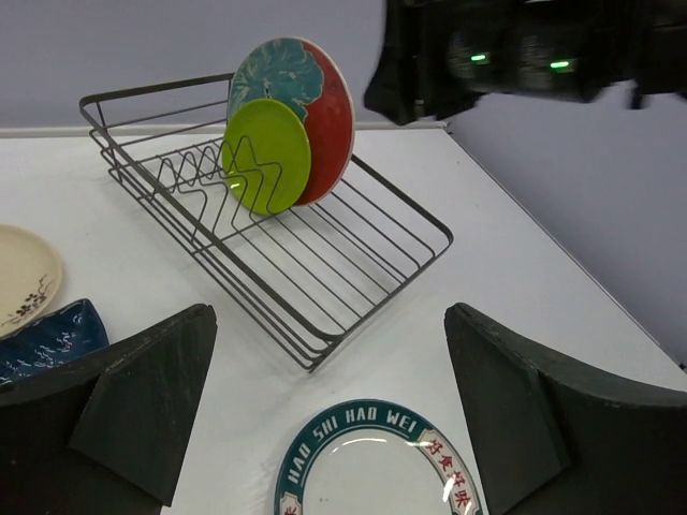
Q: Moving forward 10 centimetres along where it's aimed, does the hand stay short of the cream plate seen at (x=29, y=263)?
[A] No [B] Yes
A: B
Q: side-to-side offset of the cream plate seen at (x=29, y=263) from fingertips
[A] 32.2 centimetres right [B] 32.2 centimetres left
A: B
